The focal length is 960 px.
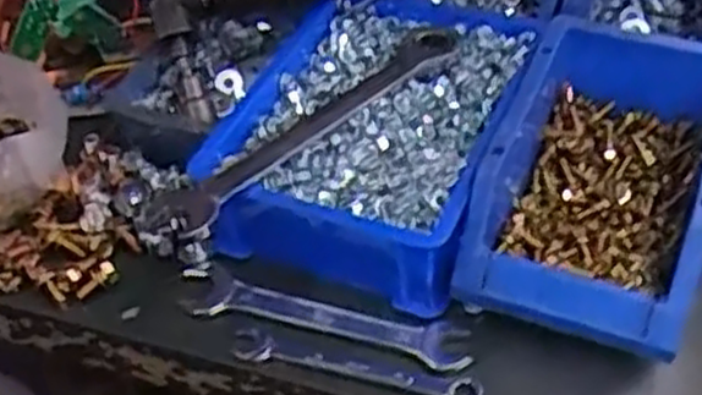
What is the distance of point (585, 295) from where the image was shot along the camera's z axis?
46.9 centimetres

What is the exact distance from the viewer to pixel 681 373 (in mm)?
467

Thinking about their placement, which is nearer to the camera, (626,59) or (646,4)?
(626,59)

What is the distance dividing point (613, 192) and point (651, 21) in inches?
6.73

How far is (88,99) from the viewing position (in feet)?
2.032

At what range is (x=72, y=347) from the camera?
0.515m

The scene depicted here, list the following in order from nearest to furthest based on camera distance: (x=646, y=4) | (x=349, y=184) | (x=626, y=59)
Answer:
(x=349, y=184) < (x=626, y=59) < (x=646, y=4)

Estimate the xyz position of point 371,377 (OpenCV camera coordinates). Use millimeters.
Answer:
(10, 90, 480)

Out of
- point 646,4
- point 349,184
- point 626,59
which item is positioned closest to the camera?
point 349,184

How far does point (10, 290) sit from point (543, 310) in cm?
28.8

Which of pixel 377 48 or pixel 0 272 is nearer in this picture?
pixel 0 272

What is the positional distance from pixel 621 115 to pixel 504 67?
74 mm

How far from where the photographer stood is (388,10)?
604mm

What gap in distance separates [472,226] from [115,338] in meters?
0.195

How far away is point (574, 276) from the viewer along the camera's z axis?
1.576 ft

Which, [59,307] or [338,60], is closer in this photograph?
[59,307]

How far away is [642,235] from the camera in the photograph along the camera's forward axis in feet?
1.677

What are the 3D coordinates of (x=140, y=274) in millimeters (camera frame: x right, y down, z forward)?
(-118, 43, 536)

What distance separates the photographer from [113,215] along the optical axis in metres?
0.554

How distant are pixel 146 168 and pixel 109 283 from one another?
76 mm

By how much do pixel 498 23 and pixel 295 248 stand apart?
0.184m

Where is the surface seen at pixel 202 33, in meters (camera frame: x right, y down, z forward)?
(-0.095, -0.105, 0.615)

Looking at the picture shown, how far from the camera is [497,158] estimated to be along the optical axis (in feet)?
1.577
